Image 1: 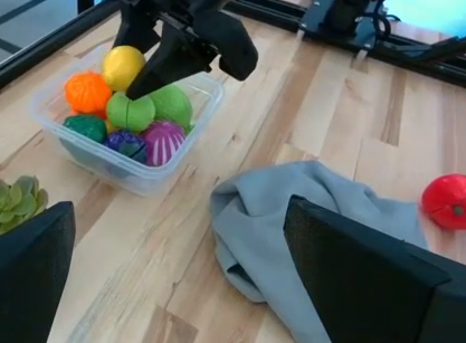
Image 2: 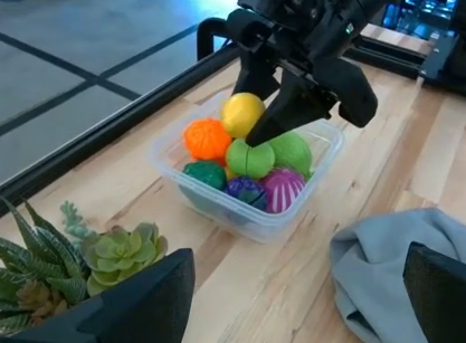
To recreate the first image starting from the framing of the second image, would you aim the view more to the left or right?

right

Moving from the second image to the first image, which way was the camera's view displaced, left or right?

right

